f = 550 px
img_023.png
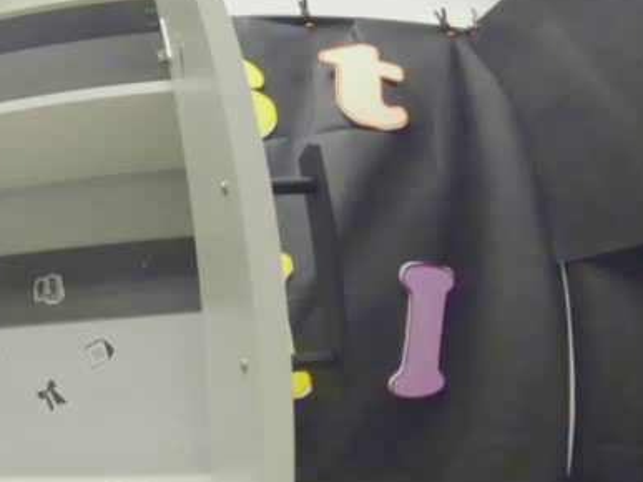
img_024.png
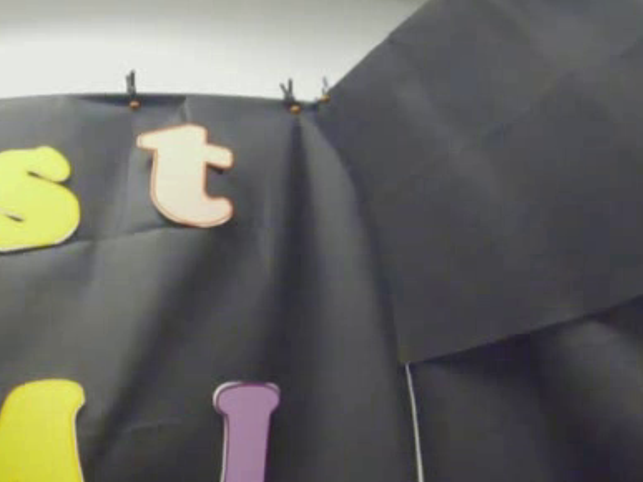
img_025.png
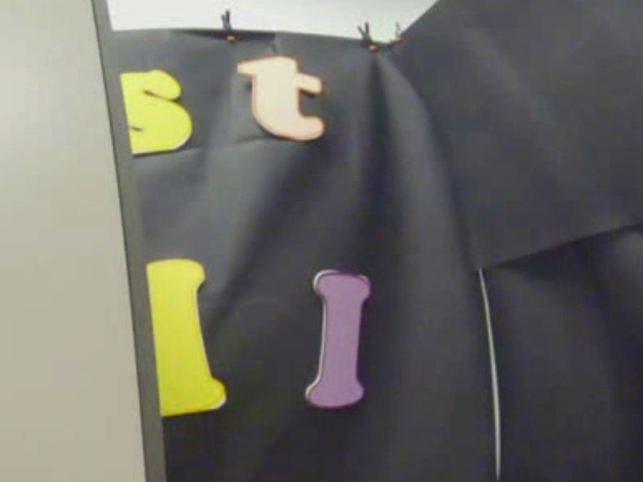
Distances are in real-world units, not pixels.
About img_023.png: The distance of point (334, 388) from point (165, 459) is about 42.8 cm.
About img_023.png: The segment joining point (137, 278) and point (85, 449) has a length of 29.4 cm.
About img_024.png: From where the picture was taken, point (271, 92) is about 129.3 cm away.
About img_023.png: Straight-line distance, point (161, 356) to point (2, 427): 27.2 cm.
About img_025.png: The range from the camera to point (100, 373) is 38.2 cm.
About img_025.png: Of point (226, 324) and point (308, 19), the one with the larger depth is point (308, 19).
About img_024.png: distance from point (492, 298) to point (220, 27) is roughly 102.1 cm
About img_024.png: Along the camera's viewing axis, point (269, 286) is 98.9 cm out.
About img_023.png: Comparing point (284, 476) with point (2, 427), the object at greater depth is point (2, 427).
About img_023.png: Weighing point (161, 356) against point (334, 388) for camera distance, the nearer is point (161, 356).
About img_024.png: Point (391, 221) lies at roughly 111.5 cm from the camera.
